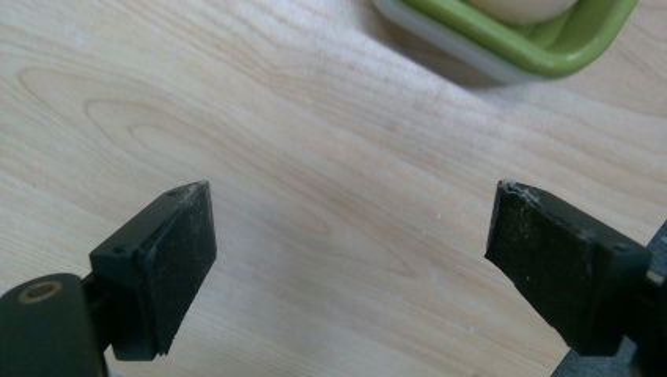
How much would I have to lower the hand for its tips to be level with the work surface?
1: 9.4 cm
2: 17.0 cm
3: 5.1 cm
3
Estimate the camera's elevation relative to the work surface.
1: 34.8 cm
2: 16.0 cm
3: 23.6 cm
2
